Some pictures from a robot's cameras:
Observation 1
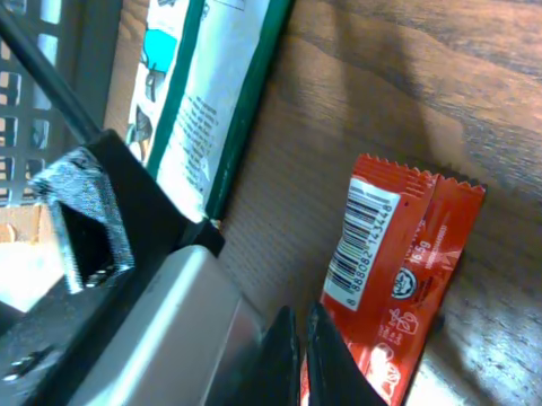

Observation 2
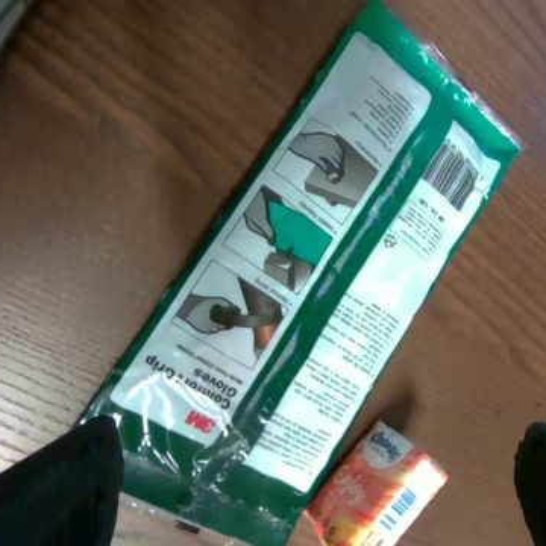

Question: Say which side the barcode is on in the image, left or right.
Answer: right

